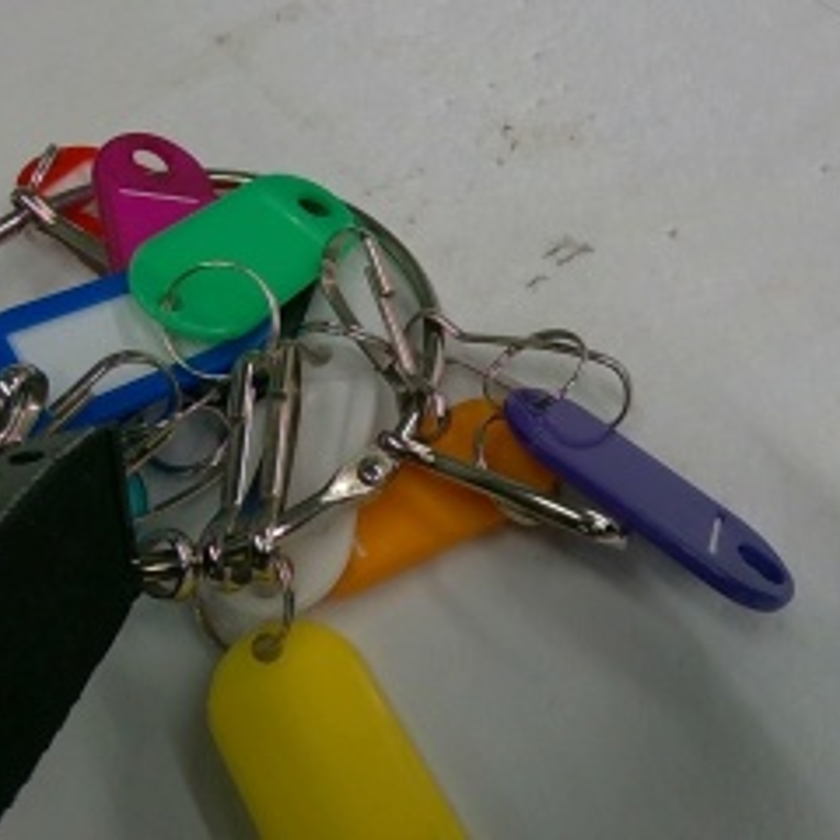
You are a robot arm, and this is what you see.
Would light from a torch held at the purple tag at pixel 610,470 have to travel left or right across the picture to reach the green key tag at pixel 229,260?
Left
To stack the purple tag at pixel 610,470 on top of the magenta tag at pixel 152,183, which way across the picture must the purple tag at pixel 610,470 be moved, left or right?
Left
Hooking the magenta tag at pixel 152,183 and towing it leftward across the picture would take it which way, away from the centre or toward the centre?
Away from the centre
If you covered the half of the photo that doesn't show the green key tag at pixel 229,260, which half would stay visible, left or right?
Left
